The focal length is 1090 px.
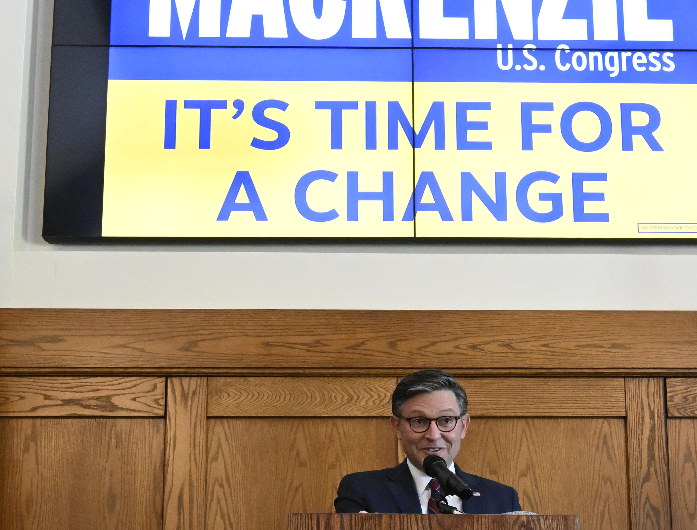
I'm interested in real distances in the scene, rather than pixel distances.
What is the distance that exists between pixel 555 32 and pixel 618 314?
3.68 ft

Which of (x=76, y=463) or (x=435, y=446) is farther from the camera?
(x=76, y=463)

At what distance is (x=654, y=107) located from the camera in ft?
13.1

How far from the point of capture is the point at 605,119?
13.1 ft

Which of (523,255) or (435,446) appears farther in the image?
(523,255)

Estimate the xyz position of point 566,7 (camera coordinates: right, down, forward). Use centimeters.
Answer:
(82, -97, 412)

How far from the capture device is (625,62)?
4.06m

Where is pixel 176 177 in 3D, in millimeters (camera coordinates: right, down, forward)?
(-615, -314, 3993)

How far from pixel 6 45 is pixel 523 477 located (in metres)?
2.38

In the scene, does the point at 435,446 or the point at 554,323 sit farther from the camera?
the point at 554,323

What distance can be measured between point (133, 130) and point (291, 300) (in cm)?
88

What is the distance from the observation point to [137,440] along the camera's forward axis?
3.67 metres

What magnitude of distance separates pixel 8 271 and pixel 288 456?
3.79 feet

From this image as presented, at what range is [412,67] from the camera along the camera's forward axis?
407cm

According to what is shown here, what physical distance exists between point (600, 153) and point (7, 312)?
215cm

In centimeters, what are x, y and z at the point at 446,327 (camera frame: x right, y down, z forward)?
(33, 21, 370)

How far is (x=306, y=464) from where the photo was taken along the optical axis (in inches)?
143

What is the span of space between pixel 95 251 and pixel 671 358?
2.03 m

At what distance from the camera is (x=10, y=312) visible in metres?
3.76

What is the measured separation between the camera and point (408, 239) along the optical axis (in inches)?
154

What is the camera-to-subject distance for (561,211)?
391 cm
